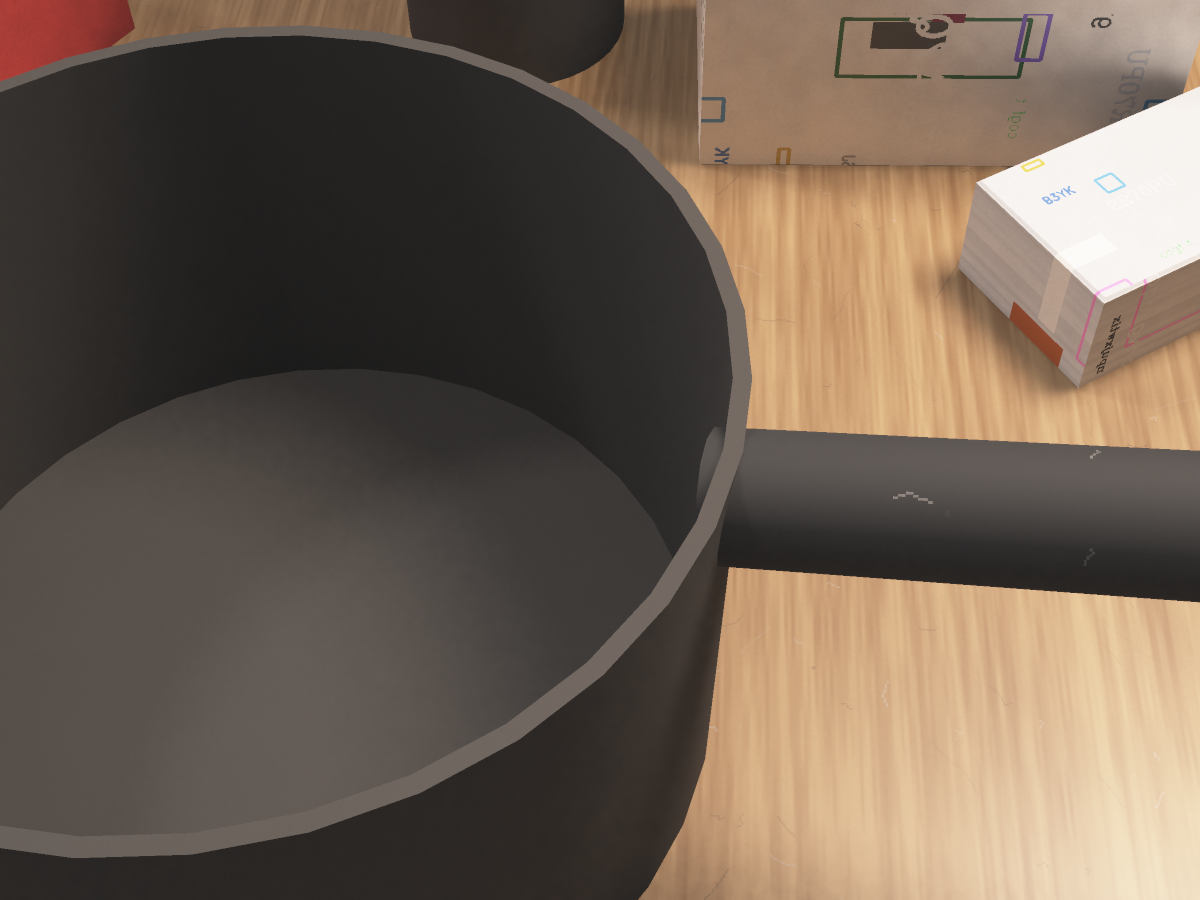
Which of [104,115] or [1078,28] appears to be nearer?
[104,115]

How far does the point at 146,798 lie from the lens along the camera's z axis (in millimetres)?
321

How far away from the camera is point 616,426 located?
1.170 ft

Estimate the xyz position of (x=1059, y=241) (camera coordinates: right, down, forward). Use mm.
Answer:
(102, -46, 376)

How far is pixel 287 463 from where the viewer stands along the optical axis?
1.220 ft

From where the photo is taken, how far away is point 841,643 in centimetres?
34.5

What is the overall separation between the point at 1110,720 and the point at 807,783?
62mm

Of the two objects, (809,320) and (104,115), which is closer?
(104,115)

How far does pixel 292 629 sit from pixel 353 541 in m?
0.024

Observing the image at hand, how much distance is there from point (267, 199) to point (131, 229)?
2.8 centimetres

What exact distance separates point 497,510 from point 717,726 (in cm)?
6.8

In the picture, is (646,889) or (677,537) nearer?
(646,889)

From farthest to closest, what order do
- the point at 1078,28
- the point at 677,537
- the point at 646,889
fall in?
the point at 1078,28 > the point at 677,537 > the point at 646,889

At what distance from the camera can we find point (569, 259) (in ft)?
1.098

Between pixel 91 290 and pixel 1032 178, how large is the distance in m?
0.209

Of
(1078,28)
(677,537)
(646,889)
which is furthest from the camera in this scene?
(1078,28)

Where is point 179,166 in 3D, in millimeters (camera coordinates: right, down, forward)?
(-84, -57, 340)

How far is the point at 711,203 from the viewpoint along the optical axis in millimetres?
428

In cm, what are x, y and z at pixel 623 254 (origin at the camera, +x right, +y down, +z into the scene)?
(0.4, -3.7, 31.8)

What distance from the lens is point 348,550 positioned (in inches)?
14.05

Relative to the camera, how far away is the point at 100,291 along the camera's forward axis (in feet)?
1.158

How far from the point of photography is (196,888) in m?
0.223

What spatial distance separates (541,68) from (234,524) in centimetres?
16.2
